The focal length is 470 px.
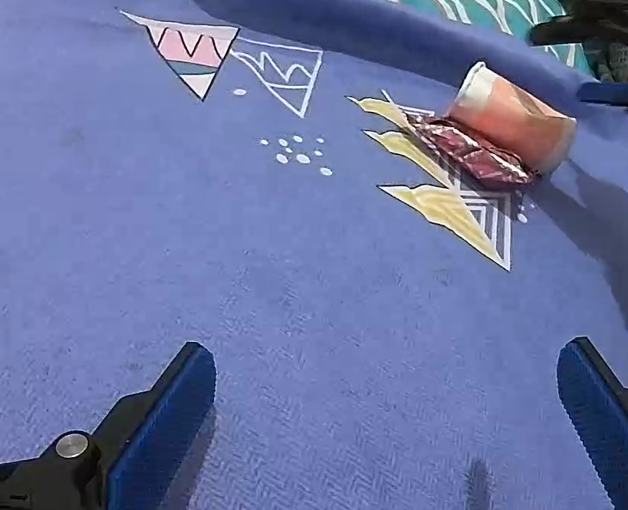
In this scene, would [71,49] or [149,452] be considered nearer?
[149,452]

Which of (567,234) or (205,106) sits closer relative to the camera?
(205,106)

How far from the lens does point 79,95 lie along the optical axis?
0.20 meters

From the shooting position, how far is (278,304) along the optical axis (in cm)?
16.8

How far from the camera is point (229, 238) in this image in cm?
18.0

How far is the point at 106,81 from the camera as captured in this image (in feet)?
0.69

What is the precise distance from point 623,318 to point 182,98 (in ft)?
0.90

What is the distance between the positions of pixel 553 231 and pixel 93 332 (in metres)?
0.25

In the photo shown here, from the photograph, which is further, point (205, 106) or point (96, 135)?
point (205, 106)

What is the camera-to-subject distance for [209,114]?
0.737ft

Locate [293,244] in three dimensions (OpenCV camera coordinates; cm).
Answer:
(-0.8, -0.4, 18.8)

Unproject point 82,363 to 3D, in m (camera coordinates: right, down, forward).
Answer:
(-0.072, 0.033, 0.129)

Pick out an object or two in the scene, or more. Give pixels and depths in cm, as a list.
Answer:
- blue patterned cloth (96,208): 16.5 cm

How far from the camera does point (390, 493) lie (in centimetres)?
13.4

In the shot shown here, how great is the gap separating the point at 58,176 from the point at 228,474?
5.00 inches

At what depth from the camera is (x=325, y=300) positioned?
0.576 ft

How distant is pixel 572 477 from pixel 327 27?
1.043 feet

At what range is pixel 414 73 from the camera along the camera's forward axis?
1.134ft
